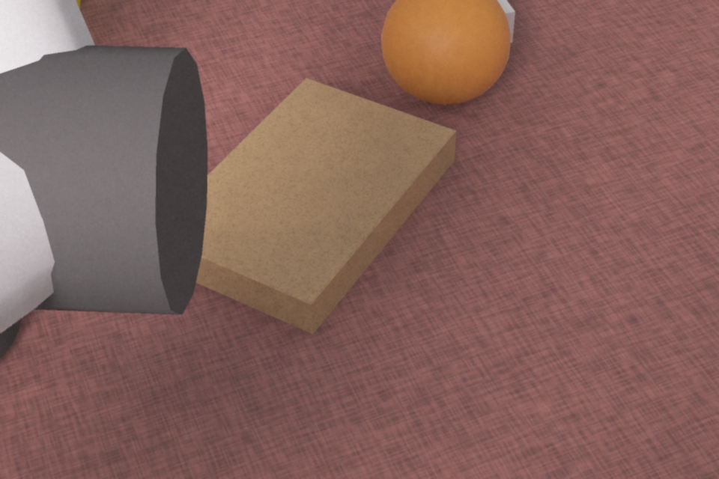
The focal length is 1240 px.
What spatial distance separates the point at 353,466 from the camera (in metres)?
0.522

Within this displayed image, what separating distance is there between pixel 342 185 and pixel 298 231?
3.8cm

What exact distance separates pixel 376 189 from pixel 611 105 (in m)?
0.163

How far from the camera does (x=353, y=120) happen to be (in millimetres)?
653

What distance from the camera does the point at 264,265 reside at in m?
0.578

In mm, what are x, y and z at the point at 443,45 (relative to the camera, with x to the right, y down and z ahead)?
(44, -102, 650)

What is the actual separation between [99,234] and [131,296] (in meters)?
0.020

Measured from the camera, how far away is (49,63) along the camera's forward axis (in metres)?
0.282

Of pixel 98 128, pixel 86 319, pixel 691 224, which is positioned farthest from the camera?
pixel 691 224

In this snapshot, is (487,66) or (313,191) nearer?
(313,191)

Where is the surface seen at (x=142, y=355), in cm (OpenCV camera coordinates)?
(-9.9, 5.3, 56.8)

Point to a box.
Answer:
(315,200)

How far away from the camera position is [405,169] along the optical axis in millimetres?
625

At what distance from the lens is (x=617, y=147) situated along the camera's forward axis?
66.8 centimetres

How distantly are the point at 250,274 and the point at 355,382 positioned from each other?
2.78 inches

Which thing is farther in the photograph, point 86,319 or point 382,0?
point 382,0

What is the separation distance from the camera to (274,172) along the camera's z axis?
2.049 ft

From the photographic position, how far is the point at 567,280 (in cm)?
59.8
